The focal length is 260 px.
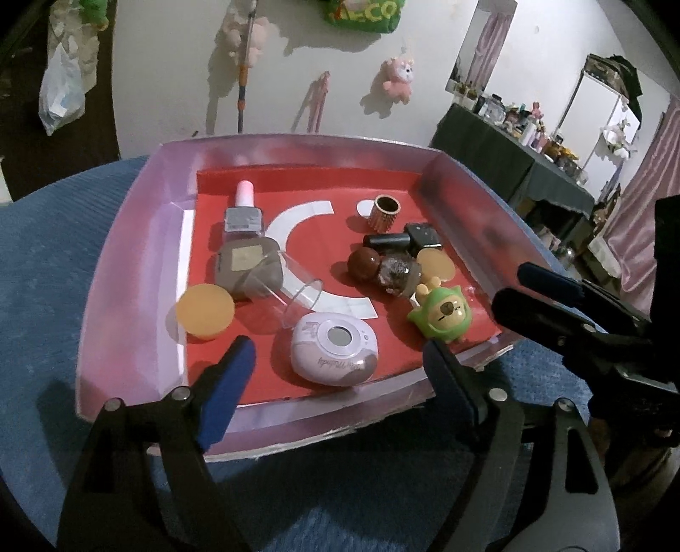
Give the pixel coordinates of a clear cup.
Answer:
[300, 293]

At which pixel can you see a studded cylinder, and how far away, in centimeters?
(384,212), 23.2 centimeters

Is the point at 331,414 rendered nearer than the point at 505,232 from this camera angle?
Yes

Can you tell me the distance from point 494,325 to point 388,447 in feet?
0.481

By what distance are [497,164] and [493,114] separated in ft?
1.273

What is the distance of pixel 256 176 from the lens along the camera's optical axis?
9.30 inches

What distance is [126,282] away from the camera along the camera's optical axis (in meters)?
0.115

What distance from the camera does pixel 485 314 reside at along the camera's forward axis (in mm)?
214

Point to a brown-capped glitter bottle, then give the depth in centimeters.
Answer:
(382, 268), 19.7 centimeters

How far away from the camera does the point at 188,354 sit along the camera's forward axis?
0.138m

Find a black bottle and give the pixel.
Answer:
(403,240)

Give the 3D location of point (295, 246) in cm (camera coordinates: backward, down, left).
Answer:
(-21.9, -2.1, 3.5)

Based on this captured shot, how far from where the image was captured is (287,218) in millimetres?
239

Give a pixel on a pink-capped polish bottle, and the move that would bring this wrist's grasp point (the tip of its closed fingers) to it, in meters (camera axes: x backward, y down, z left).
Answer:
(244, 212), offset (-0.073, -0.084, 0.076)

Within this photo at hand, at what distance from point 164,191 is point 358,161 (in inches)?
7.89

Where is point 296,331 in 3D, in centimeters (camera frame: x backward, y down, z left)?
(-14.6, 3.4, 2.3)

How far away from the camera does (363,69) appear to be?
100.0 cm

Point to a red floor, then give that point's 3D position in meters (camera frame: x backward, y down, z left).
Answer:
[340,262], at (-0.220, -0.008, -0.002)

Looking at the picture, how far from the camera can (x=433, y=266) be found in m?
0.212

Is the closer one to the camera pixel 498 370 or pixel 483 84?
pixel 498 370

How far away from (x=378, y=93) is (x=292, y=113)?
458 millimetres

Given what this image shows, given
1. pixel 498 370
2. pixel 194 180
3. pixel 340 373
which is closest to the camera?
pixel 340 373

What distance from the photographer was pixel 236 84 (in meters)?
0.917
